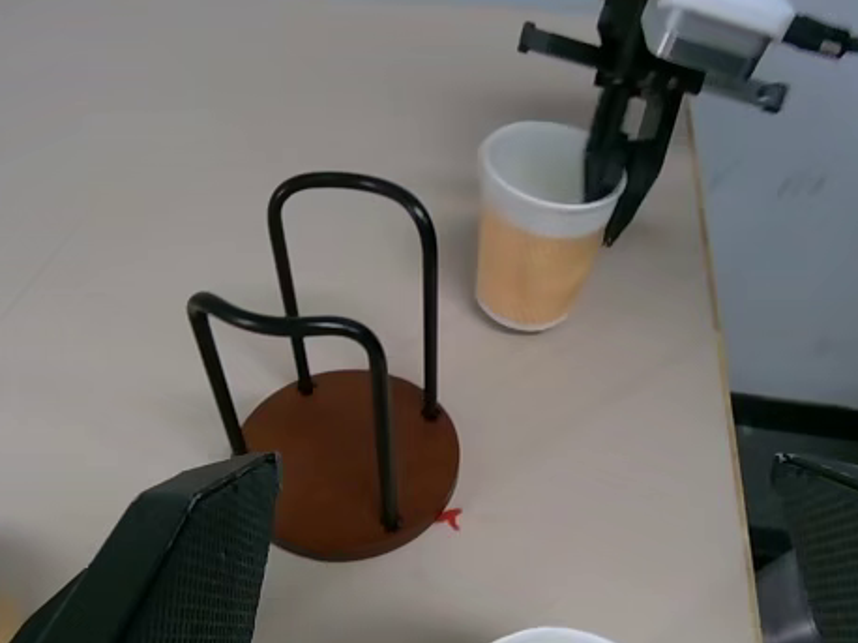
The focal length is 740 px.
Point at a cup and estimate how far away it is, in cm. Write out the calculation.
Pixel: (542, 231)
Opposite edges: (548, 327), (553, 125)
Size in the image = sqrt((553 - 548)^2 + (327 - 125)^2) = 202 px
Actual size ≈ 10.3 cm
Depth = focal length * actual size / size in the image = 740 * 10.3 / 202 = 37.7 cm
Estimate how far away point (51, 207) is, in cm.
47.0
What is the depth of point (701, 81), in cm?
32.7
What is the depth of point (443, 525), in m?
0.326
